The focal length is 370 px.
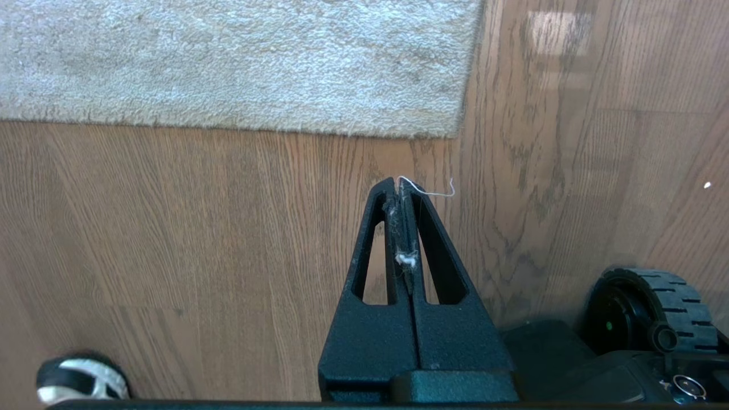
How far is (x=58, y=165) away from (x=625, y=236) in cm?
74.0

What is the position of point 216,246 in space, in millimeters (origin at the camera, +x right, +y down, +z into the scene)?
(-204, 46, 510)

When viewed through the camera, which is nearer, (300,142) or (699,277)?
(300,142)

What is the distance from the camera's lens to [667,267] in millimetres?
495

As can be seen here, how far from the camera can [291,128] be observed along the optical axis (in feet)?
1.360

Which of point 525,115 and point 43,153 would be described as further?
point 43,153

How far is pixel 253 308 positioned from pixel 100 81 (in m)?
0.352

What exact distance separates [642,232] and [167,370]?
0.753 metres

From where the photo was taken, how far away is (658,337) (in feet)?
1.148

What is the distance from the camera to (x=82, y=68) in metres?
0.403

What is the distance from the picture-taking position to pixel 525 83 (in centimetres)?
39.9

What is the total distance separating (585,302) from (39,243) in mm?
792

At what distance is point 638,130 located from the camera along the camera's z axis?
1.364 feet

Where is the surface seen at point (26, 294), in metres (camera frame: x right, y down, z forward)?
(-0.526, 0.127, 0.572)

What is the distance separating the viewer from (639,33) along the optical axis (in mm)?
371

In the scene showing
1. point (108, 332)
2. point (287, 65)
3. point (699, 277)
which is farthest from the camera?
point (108, 332)

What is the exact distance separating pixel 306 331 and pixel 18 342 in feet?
1.618

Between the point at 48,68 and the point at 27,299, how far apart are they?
1.268 feet

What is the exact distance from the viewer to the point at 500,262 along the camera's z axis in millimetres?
503

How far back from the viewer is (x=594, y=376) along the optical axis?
0.332 meters

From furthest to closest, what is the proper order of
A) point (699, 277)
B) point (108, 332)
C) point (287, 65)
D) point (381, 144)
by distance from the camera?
point (108, 332), point (699, 277), point (381, 144), point (287, 65)

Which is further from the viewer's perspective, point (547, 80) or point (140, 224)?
point (140, 224)

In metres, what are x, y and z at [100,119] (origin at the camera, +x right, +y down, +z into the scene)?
(-0.309, -0.109, 0.429)
